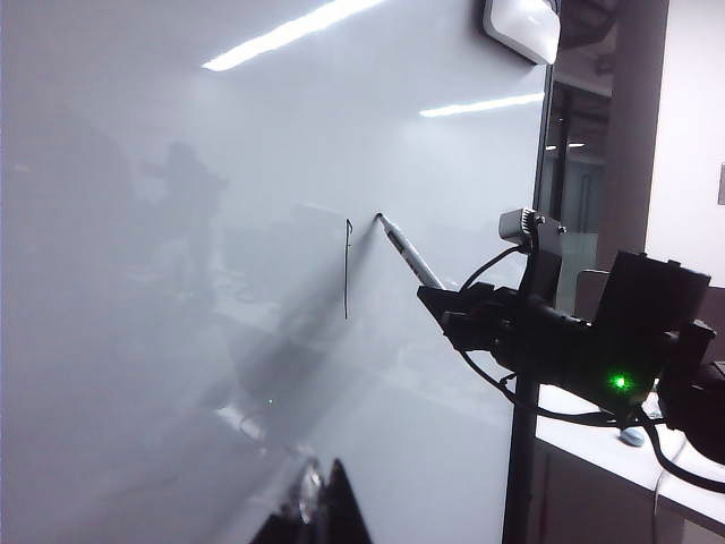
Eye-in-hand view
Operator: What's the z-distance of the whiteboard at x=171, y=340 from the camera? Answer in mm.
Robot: 407
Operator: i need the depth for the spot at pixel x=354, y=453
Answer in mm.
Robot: 552
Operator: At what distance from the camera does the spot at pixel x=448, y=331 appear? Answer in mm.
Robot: 412
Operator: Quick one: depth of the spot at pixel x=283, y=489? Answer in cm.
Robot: 49.4
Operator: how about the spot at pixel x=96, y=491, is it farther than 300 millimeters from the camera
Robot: Yes.
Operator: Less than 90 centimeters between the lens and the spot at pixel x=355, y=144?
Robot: Yes.
